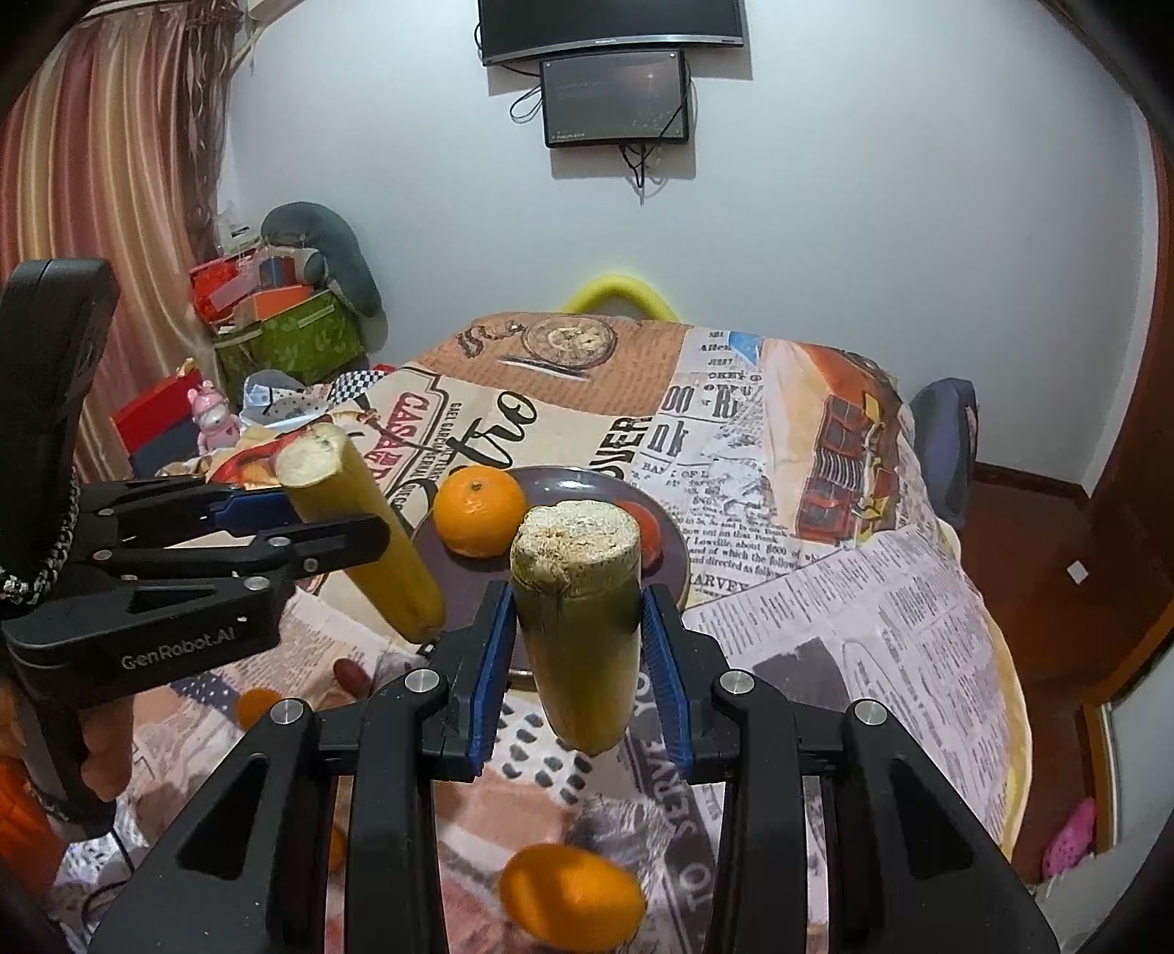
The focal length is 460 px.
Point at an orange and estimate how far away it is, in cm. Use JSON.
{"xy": [478, 508], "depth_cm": 29.1}
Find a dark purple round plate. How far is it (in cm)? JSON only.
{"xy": [462, 577], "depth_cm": 30.2}
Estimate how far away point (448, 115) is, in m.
1.02
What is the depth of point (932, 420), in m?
0.98
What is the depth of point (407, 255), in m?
1.35
